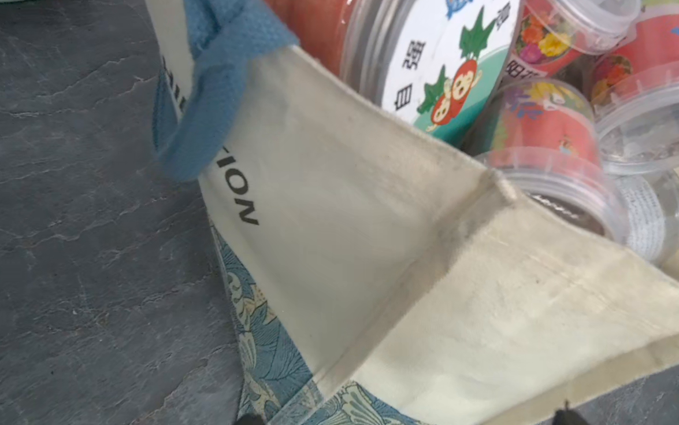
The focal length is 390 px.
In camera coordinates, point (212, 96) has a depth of 5 in.
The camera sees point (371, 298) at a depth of 6 in.
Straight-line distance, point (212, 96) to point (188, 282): 7 in.
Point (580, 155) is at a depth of 5 in.
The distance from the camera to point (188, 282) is 11 in.
